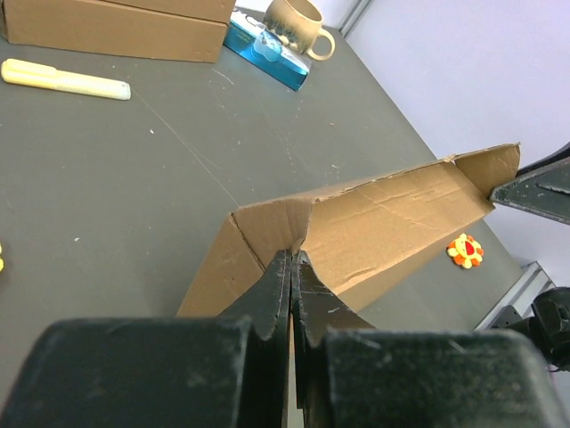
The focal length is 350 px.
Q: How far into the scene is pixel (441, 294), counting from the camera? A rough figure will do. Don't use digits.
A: Fifty-one centimetres.
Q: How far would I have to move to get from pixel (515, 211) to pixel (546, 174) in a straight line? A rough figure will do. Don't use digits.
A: Fifty centimetres.
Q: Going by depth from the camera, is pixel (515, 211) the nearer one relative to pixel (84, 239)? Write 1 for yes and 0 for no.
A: 0
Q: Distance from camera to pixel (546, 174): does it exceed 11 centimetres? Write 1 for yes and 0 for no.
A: 1
